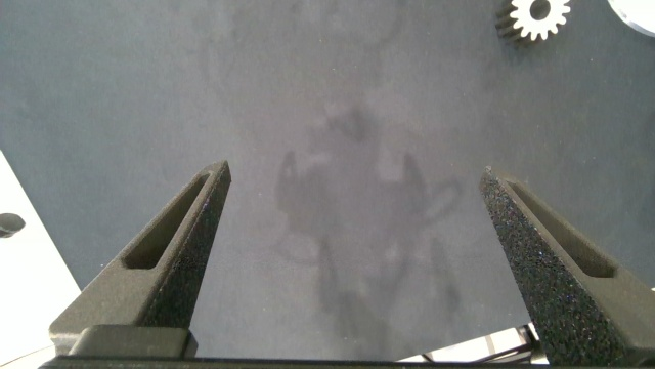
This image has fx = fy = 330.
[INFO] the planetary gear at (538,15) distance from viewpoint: 24.8 cm.
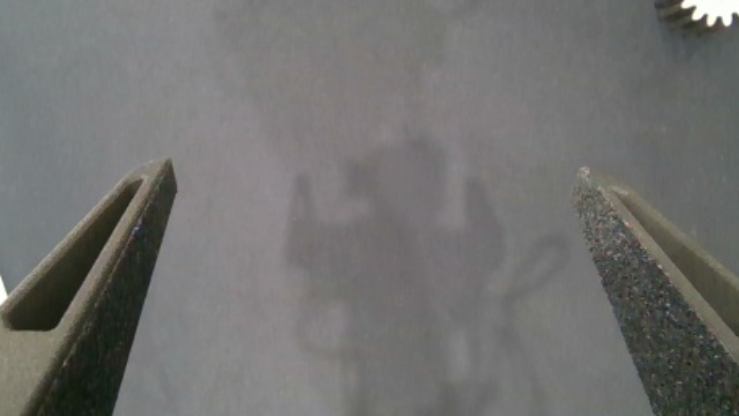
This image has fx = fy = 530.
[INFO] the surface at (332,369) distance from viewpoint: 34.8 cm.
